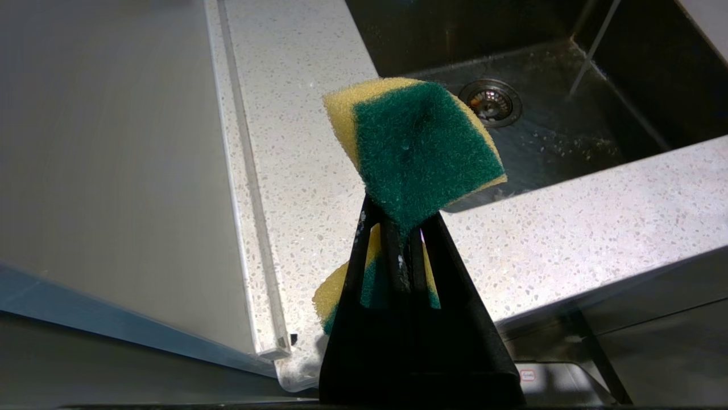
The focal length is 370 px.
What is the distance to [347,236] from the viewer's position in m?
0.326

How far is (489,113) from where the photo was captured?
0.689m

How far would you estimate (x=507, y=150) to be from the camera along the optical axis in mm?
651

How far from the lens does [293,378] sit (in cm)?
27.6

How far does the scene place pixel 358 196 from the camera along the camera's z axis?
0.344 meters
